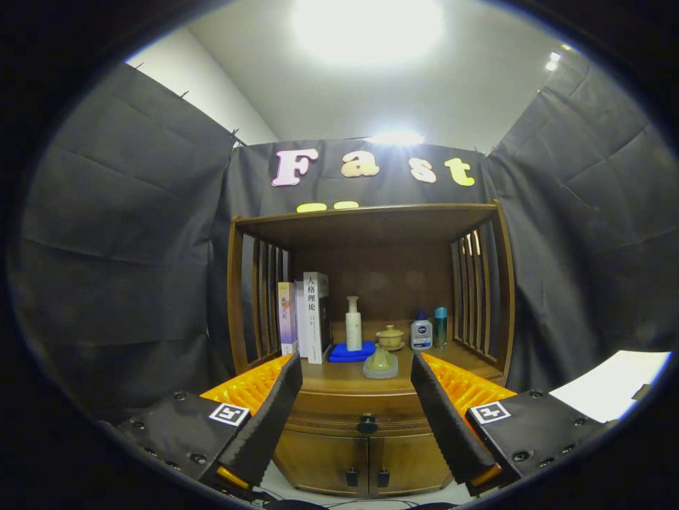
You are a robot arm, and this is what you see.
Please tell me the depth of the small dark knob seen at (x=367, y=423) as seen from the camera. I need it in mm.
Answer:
Around 306 millimetres.
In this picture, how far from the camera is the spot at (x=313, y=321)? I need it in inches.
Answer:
Around 21.5 inches.
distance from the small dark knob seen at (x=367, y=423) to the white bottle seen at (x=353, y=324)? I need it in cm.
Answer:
Around 33.0 centimetres.
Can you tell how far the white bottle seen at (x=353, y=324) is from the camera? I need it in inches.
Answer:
Around 24.1 inches.
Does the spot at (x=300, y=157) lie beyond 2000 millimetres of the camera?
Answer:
No.
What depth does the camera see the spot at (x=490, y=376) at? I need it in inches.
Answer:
Around 12.7 inches.
